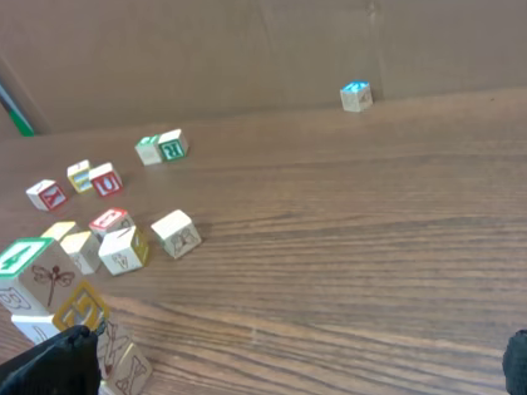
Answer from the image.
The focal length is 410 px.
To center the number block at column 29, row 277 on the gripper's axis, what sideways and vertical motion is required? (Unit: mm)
left: 142 mm; down: 48 mm
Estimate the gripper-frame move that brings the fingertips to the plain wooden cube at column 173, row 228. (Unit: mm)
left: 127 mm; down: 106 mm; forward: 253 mm
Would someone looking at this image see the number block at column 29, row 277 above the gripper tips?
yes
